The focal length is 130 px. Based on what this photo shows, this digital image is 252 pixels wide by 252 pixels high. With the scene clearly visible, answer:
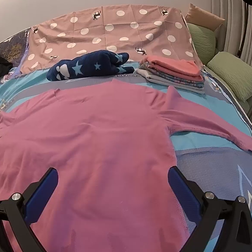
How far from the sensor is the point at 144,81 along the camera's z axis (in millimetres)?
405

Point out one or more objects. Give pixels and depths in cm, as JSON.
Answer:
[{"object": "navy star-print garment", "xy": [89, 65], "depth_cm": 42.3}]

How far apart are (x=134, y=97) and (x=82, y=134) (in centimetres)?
16.1

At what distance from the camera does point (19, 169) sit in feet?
0.568

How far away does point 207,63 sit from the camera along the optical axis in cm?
100.9

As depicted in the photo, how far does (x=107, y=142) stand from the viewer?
22.8cm

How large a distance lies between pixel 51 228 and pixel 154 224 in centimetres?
13.6

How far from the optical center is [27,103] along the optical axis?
321 millimetres

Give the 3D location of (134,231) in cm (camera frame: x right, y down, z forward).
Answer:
(1.4, 13.0, 12.7)

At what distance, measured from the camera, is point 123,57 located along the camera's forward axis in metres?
0.493

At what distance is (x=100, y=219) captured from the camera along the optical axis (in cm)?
13.6

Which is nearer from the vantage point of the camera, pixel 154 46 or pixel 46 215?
pixel 46 215

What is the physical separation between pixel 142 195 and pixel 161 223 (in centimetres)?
4.9

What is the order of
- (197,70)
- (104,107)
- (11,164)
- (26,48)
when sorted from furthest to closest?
(26,48) → (197,70) → (104,107) → (11,164)

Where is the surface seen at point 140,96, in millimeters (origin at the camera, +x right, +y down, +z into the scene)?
(37, -74, 331)

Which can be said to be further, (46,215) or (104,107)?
(104,107)

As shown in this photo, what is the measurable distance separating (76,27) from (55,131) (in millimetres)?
1056

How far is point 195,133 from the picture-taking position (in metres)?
0.253
